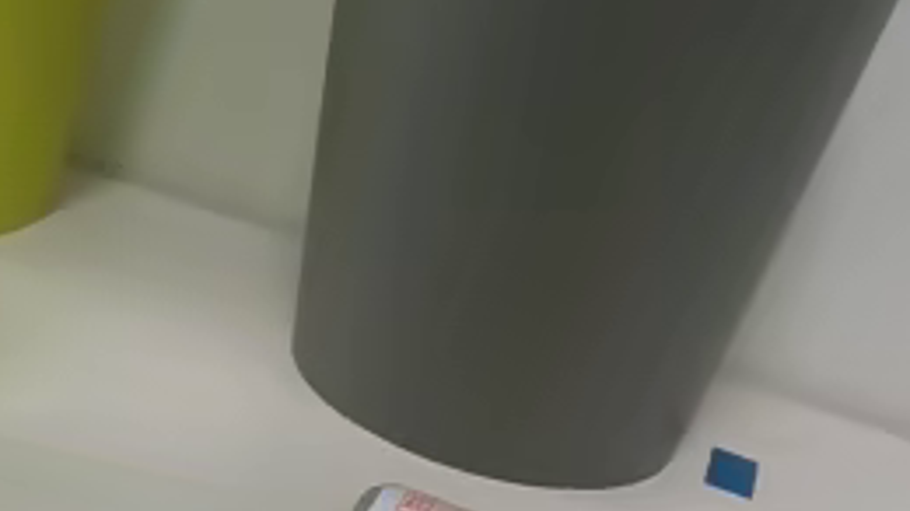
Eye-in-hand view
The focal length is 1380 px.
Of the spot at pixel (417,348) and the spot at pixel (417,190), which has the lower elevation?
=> the spot at pixel (417,348)
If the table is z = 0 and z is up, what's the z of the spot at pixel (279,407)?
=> 0.000 meters
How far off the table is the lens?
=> 0.214 meters
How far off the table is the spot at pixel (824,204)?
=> 0.087 meters
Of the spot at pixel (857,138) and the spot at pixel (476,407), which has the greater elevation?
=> the spot at pixel (857,138)
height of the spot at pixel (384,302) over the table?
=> 0.048 meters
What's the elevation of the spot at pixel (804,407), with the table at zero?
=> 0.000 meters
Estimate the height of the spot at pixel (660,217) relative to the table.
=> 0.104 meters
